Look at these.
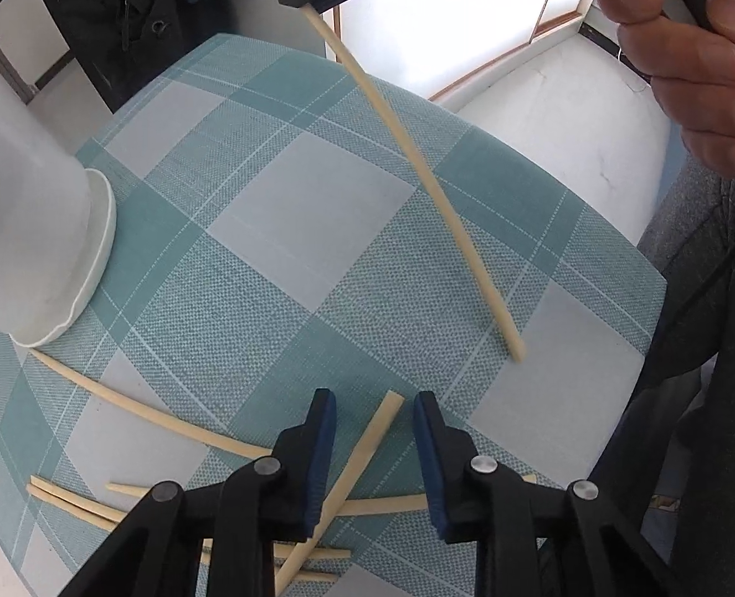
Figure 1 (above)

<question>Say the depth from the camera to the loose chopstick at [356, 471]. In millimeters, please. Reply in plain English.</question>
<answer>About 112 mm.</answer>
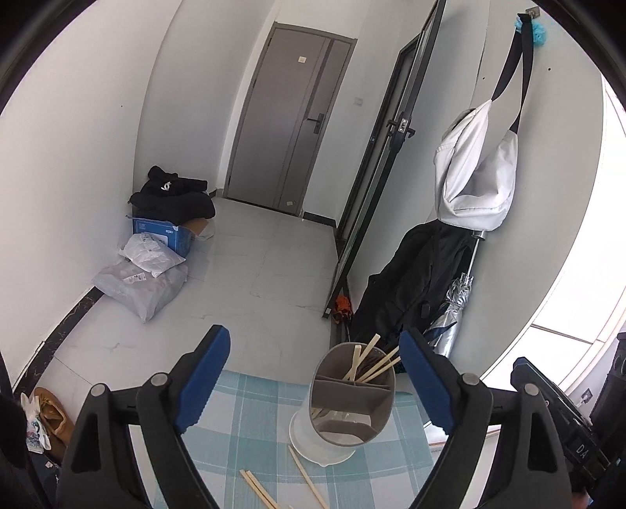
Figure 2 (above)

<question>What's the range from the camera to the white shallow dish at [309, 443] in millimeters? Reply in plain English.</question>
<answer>Around 254 mm.</answer>
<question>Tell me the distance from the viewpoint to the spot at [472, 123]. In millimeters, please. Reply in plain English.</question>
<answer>Close to 339 mm.</answer>
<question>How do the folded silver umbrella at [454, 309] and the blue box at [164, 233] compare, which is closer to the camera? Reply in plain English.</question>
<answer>Pretty sure it's the folded silver umbrella.</answer>
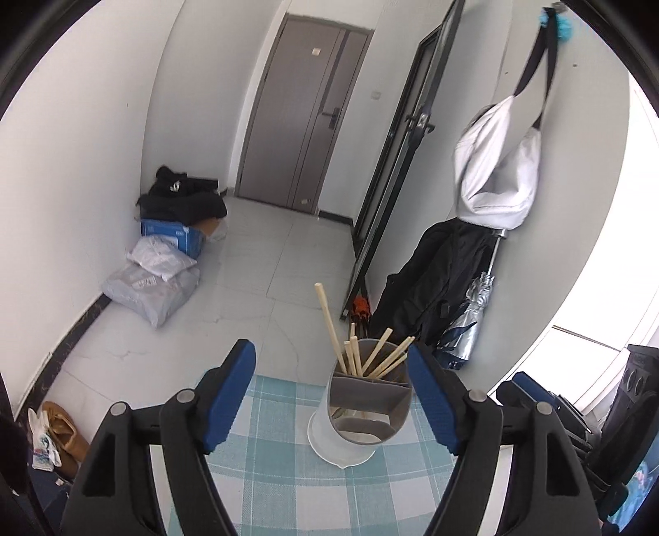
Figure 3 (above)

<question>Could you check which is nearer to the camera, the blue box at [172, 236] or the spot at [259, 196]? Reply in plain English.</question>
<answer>Should be the blue box at [172, 236].</answer>
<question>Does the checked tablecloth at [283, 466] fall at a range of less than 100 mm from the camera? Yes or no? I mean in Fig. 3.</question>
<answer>No</answer>
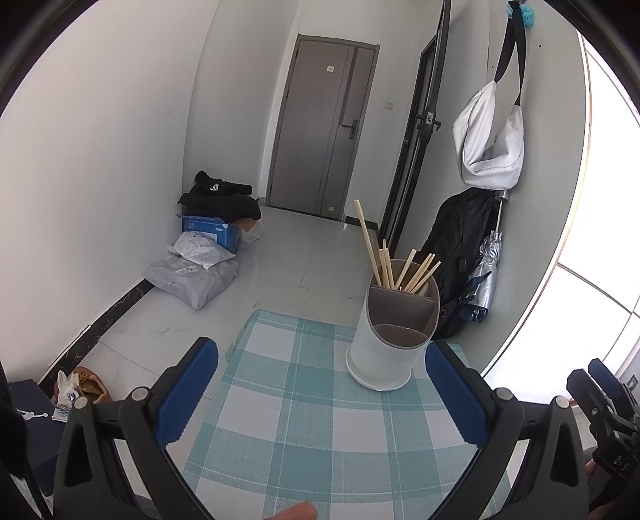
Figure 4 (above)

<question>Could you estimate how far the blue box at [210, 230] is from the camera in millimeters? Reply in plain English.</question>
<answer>Its depth is about 1220 mm.</answer>
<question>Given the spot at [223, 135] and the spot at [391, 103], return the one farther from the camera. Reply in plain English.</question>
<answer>The more distant is the spot at [391, 103].</answer>
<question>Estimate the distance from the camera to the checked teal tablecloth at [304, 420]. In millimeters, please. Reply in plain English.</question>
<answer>I'd say 279 mm.</answer>
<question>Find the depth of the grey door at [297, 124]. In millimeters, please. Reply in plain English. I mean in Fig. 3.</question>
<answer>Its depth is about 1968 mm.</answer>
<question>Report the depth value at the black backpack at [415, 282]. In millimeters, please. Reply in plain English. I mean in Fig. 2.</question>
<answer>The depth is 473 mm.</answer>
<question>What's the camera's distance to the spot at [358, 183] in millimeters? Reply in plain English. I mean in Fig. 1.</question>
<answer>That's 151 mm.</answer>
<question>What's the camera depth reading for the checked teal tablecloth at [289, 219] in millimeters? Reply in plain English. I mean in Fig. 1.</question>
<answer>That's 147 mm.</answer>
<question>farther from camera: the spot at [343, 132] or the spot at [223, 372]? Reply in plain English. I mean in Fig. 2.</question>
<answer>The spot at [343, 132], it's more distant.</answer>
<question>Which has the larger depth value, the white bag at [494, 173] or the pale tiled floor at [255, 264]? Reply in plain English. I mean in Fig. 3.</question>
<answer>The pale tiled floor.</answer>
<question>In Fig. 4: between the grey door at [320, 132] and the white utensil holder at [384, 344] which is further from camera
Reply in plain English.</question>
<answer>That would be the grey door.</answer>
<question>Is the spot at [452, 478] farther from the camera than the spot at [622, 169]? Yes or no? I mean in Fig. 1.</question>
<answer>No</answer>
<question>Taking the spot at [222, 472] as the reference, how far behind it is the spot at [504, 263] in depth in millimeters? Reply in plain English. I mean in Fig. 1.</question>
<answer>That's about 22 mm.</answer>
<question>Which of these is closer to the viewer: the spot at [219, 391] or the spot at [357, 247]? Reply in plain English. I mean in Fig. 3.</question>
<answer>The spot at [219, 391] is closer.</answer>
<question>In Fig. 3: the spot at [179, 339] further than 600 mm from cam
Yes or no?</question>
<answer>Yes</answer>
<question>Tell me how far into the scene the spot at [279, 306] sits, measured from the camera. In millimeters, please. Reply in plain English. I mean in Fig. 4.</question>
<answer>It's roughly 1148 mm from the lens.</answer>
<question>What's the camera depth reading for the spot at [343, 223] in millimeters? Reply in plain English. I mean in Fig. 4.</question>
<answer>It's about 2515 mm away.</answer>
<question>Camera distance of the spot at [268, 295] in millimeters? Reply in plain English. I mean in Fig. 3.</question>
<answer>Maybe 1259 mm.</answer>
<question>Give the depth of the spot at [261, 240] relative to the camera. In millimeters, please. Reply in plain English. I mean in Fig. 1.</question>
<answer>Maybe 144 mm.</answer>
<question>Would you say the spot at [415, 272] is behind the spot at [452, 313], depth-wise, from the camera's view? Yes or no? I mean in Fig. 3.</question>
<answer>Yes</answer>
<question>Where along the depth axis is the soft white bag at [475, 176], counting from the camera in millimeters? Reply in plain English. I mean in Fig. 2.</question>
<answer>It's 416 mm away.</answer>
